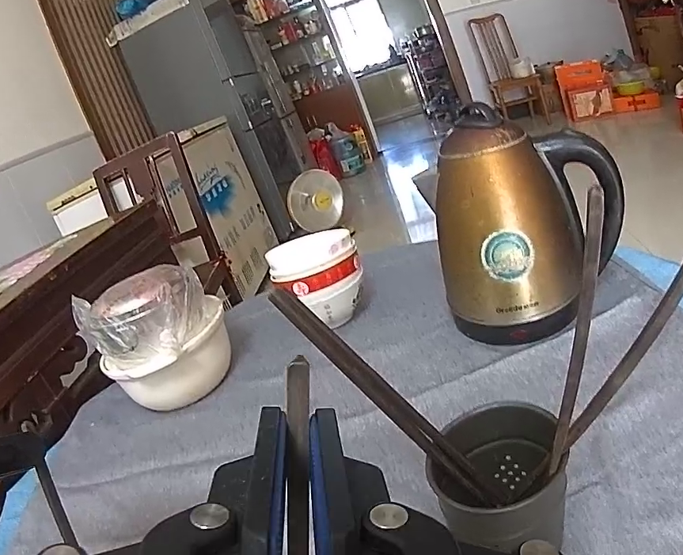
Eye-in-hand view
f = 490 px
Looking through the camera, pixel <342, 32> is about 443 centimeters away.
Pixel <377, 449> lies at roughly 42 centimeters from the camera.
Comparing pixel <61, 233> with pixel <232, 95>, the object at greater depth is pixel <232, 95>.
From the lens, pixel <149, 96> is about 281 centimeters away.
